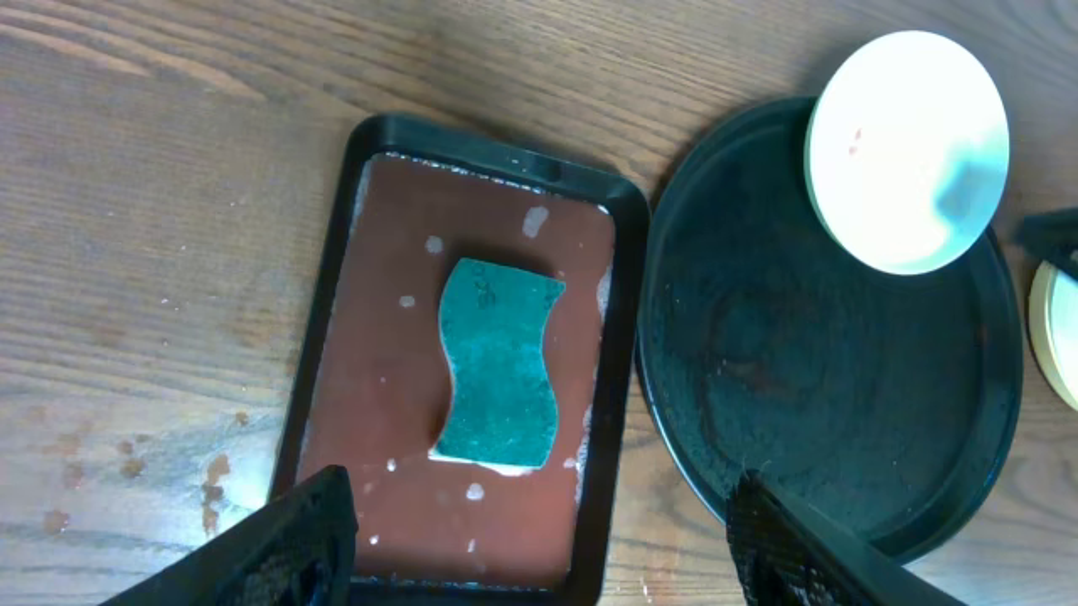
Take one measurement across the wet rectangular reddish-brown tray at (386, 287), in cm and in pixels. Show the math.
True size ≈ 19.9 cm
Opposite edges: (303, 350), (623, 395)
Size in the image = sqrt((623 - 303)^2 + (395 - 350)^2) = 323 px
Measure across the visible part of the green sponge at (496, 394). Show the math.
True size ≈ 11.7 cm
Opposite edges: (493, 467), (503, 265)
Size in the image = sqrt((503 - 493)^2 + (467 - 265)^2) = 202 px
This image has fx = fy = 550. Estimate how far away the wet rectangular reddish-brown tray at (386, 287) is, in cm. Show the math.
Depth = focal length * true size / size in the image = 550 * 19.9 / 323 = 33.9 cm
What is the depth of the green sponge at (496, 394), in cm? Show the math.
Depth = focal length * true size / size in the image = 550 * 11.7 / 202 = 31.9 cm
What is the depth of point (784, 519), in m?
0.08
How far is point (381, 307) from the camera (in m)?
0.33
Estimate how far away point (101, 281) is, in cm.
29.4
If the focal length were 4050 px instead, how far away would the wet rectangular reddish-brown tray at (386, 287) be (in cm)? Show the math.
Depth = focal length * true size / size in the image = 4050 * 19.9 / 323 = 249.5 cm
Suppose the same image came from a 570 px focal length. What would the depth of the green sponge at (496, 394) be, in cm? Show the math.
Depth = focal length * true size / size in the image = 570 * 11.7 / 202 = 33.0 cm
